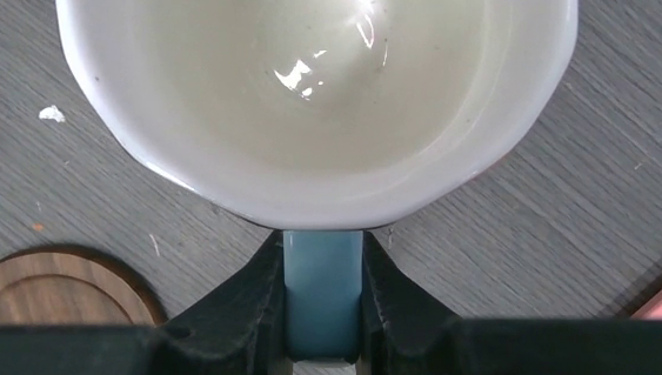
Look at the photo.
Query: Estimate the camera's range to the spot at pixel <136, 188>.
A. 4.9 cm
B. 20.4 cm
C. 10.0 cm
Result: B. 20.4 cm
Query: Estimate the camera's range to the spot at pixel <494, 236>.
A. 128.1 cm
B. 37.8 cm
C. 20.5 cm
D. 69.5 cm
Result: C. 20.5 cm
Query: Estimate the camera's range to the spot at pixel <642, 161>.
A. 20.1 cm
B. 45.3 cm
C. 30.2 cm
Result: A. 20.1 cm
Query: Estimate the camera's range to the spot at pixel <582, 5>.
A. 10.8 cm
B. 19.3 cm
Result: B. 19.3 cm
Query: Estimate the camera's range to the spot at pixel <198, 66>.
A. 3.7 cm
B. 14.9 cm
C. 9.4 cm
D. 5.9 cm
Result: C. 9.4 cm
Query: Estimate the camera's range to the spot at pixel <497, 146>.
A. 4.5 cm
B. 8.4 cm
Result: B. 8.4 cm
